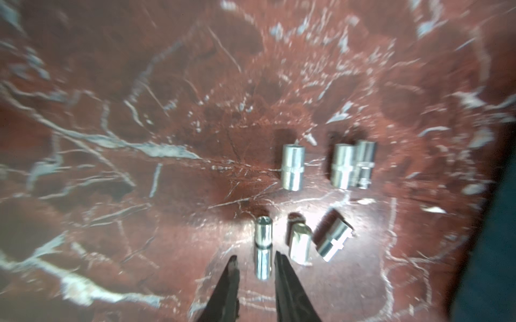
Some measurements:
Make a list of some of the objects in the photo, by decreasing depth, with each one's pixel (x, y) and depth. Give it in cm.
1. silver metal cylinder: [333, 241], 11.3 cm
2. silver metal cylinder: [263, 258], 11.3 cm
3. silver metal cylinder: [300, 238], 11.0 cm
4. silver metal cylinder: [263, 226], 10.9 cm
5. silver metal cylinder: [342, 168], 10.4 cm
6. silver metal cylinder: [365, 150], 10.1 cm
7. silver metal cylinder: [292, 168], 10.0 cm

